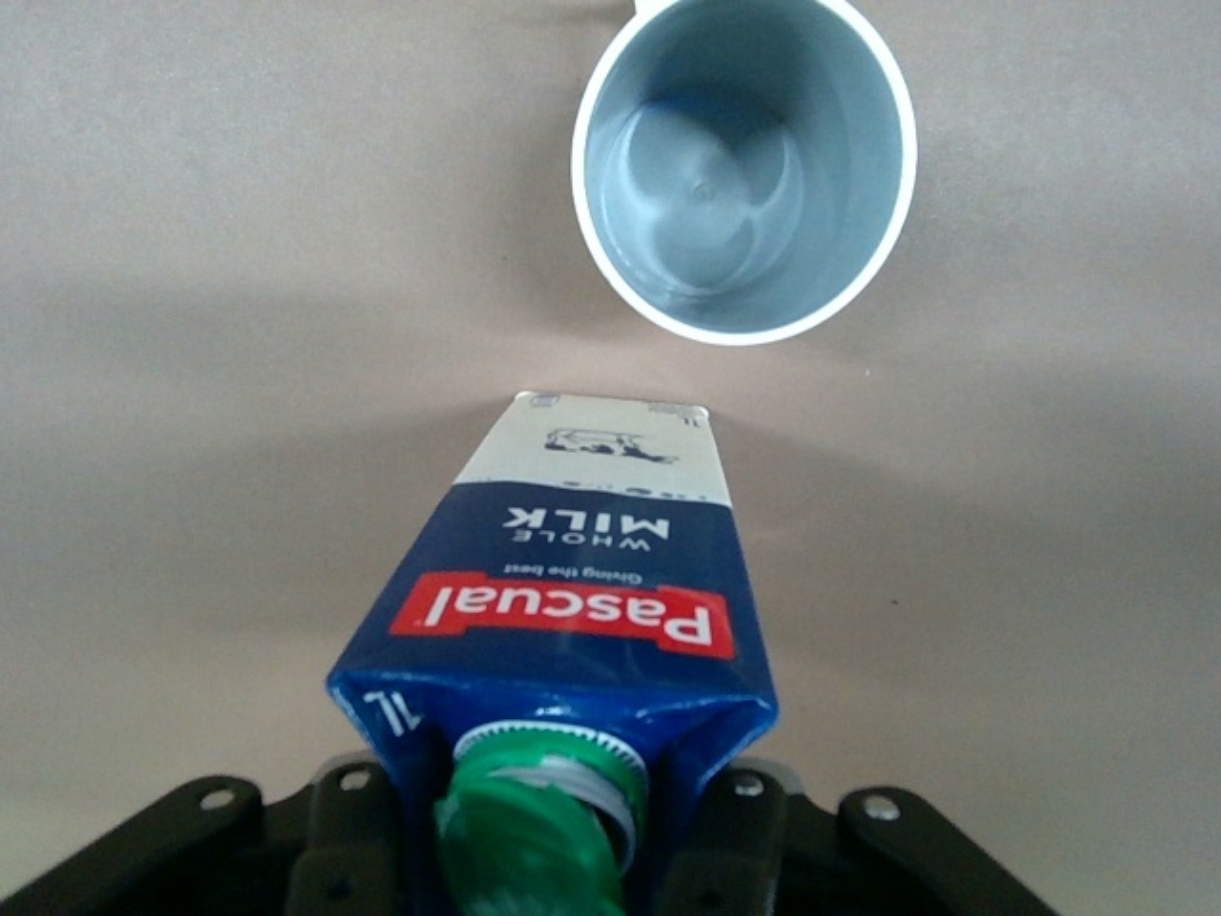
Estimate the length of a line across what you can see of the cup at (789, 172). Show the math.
Actual size: about 8.1 cm
Edge pixels: (571, 172), (914, 172)
Size in the image = 914 - 571 = 343 px
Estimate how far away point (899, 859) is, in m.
0.097
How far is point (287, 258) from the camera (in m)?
0.273
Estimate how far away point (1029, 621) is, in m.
0.313
